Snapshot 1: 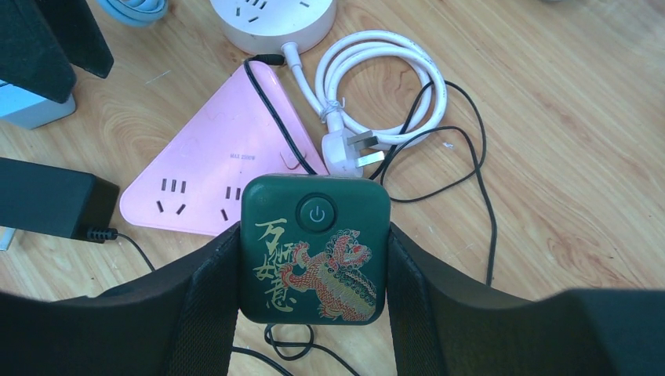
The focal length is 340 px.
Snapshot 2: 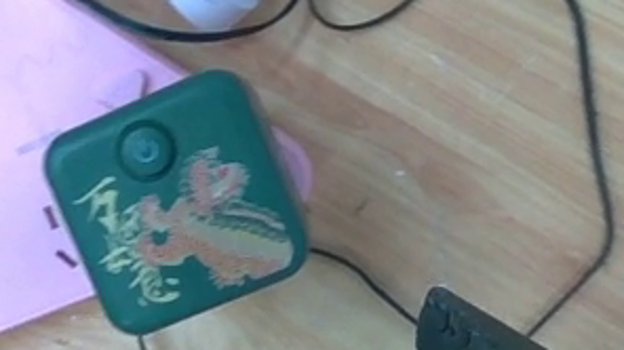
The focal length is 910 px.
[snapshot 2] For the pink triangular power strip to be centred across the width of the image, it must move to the right.
